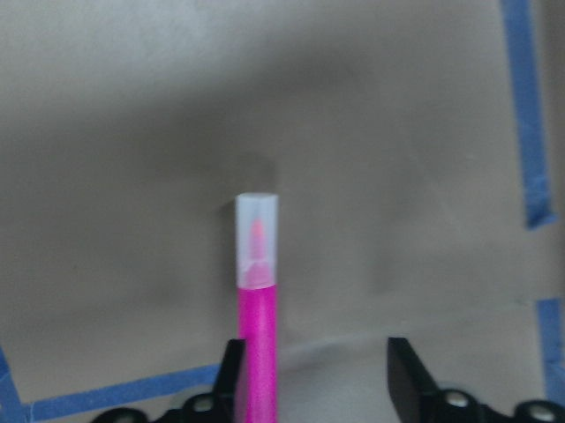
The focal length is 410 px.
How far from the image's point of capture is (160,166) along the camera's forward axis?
0.178 m

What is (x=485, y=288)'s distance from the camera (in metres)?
0.187

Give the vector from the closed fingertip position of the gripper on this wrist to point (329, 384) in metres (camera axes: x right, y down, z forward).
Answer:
(0.009, 0.025, 0.036)

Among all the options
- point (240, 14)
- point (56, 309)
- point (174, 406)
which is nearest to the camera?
point (174, 406)

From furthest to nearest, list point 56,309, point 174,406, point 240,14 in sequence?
point 56,309 → point 240,14 → point 174,406

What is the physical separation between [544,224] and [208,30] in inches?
6.56

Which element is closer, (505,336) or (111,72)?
(111,72)

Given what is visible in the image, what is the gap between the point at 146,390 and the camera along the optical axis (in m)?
0.197

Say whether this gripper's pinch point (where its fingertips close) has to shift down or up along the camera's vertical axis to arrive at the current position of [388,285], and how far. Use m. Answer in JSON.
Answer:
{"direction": "up", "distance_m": 0.024}

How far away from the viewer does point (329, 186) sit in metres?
0.179

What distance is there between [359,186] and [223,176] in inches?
2.34

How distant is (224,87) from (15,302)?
0.138 m

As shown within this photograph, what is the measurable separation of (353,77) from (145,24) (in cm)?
8.9

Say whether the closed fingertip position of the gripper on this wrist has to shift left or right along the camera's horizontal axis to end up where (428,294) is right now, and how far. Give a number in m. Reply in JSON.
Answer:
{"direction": "right", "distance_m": 0.054}

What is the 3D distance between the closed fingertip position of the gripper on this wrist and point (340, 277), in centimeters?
4.0

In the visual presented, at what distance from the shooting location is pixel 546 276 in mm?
184

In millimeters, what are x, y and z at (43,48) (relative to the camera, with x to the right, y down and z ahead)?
(-101, -67, 169)

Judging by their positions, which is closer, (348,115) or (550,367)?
(348,115)

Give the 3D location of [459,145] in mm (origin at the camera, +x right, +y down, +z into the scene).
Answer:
(74, -28, 175)

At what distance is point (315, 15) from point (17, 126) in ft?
0.443

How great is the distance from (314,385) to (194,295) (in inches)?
2.85

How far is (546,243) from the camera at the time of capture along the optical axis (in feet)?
0.592

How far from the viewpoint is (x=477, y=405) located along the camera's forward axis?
11.5 cm

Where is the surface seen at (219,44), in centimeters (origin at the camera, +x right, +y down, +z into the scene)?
(-2.8, -6.9, 16.9)

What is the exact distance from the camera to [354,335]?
0.629 feet

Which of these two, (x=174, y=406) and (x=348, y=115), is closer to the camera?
(x=174, y=406)

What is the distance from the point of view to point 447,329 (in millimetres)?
191
